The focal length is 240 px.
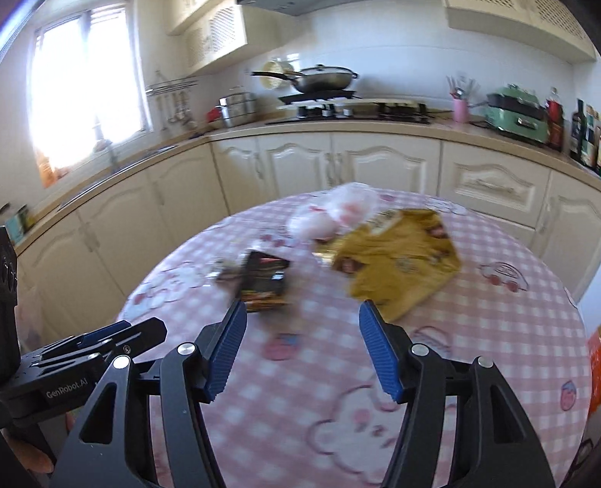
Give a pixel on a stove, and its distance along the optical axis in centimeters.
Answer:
(347,115), 85.0 centimeters

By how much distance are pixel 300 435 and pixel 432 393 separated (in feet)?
0.38

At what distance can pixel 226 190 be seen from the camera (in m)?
1.44

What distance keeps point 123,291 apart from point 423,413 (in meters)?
1.43

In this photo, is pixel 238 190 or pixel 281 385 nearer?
pixel 281 385

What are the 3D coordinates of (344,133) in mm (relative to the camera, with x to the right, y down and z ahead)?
(163, -409, 796)

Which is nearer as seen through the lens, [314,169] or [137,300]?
[137,300]

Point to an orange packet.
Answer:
(598, 370)

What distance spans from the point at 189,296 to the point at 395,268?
0.23 m

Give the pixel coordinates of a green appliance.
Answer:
(516, 111)

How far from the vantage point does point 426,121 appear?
0.72 metres

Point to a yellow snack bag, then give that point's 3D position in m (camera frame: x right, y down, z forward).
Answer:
(398,267), at (0.093, 0.022, 0.209)

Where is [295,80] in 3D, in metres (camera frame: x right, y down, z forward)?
(-0.024, -0.800, 0.959)

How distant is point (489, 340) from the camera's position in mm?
145

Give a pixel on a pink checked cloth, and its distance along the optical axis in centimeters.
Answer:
(494,321), 15.9 centimeters

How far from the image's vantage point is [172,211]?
1.20m

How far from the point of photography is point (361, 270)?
20.6 centimetres

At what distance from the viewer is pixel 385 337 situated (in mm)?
85

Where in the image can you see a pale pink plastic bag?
[340,215]

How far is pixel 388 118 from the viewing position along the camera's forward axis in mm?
779

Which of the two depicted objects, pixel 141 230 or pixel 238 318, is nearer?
pixel 238 318

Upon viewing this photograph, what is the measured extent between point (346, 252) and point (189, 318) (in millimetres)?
175

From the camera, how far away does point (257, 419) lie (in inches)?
5.28
